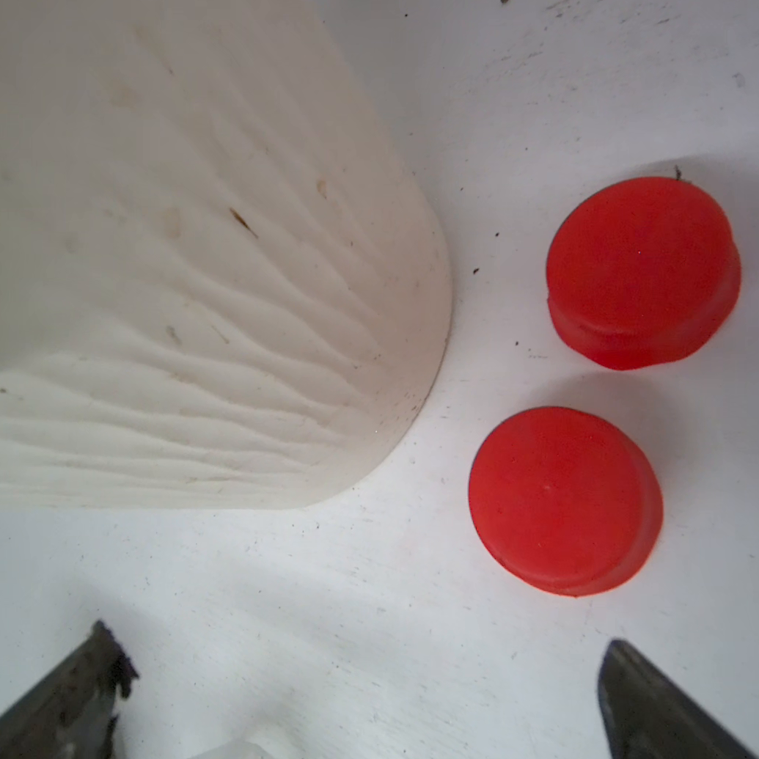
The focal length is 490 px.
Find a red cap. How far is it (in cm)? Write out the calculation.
Position in the image: (565, 488)
Edges: (521, 578), (608, 422)
Apparent size = √((608 - 521)² + (578 - 422)²) = 179 px
Actual size ≈ 6.4 cm
Distance from the camera = focal length · actual size / apparent size = 490 · 6.4 / 179 = 17.5 cm
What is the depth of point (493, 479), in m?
0.201
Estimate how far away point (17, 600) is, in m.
0.432
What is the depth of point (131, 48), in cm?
10.2
